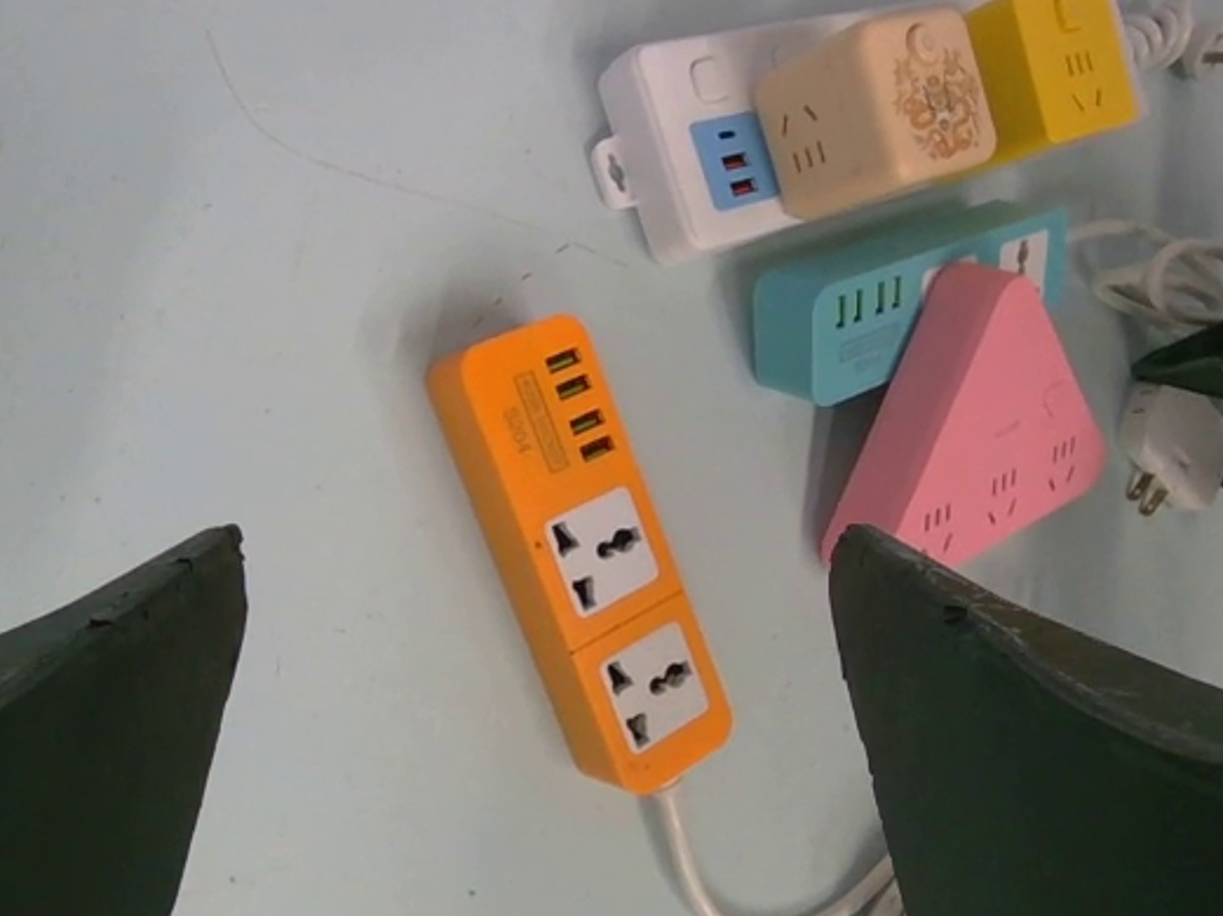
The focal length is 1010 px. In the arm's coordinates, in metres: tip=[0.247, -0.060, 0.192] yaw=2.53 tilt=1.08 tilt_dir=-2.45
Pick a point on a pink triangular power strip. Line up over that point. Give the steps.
Pink triangular power strip: pixel (982, 452)
Spot straight below the gripper: (273, 569)
Gap right in the picture ≈ 0.267 m
Gap up in the picture ≈ 0.047 m
Picture right, in the arm's axes = (cos(yaw), sin(yaw)) = (cos(2.53), sin(2.53)) = (-0.819, 0.574)
Picture up, in the arm's axes = (-sin(yaw), cos(yaw)) = (-0.574, -0.819)
Move = gap right × picture right + gap up × picture up = 0.267 × (-0.819, 0.574) + 0.047 × (-0.574, -0.819) = (-0.246, 0.115) m
Target = tip + move = (0.247, -0.060) + (-0.246, 0.115) = (0.001, 0.055) m
Length of the move = √((-0.246)² + 0.115²) = 0.272 m
Lined up already (within 0.02 m)? 0.272 ≥ 0.02, so no
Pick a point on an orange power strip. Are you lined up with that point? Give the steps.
Orange power strip: pixel (519, 391)
Spot straight below the gripper: (273, 569)
Gap right in the picture ≈ 0.069 m
Gap up in the picture ≈ 0.057 m
Picture right, in the arm's axes = (cos(yaw), sin(yaw)) = (cos(2.53), sin(2.53)) = (-0.819, 0.574)
Picture up, in the arm's axes = (-sin(yaw), cos(yaw)) = (-0.574, -0.819)
Move = gap right × picture right + gap up × picture up = 0.069 × (-0.819, 0.574) + 0.057 × (-0.574, -0.819) = (-0.089, -0.007) m
Target = tip + move = (0.247, -0.060) + (-0.089, -0.007) = (0.158, -0.067) m
Length of the move = √((-0.089)² + (-0.007)²) = 0.089 m
Lined up (within 0.02 m)? 0.089 ≥ 0.02, so no
